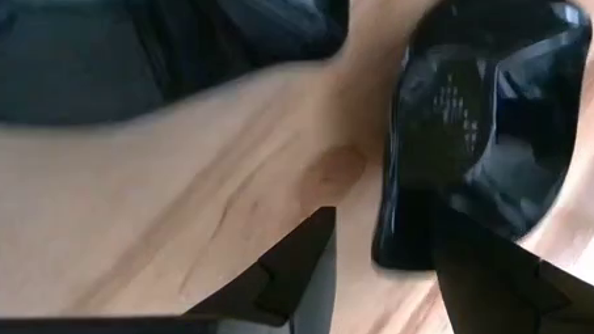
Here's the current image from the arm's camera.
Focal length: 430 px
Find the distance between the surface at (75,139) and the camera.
9.1 cm
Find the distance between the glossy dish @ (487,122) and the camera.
11.1 cm
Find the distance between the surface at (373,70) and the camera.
12.2 cm
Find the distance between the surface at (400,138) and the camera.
11.0 cm
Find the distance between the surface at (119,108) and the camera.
9.2 cm
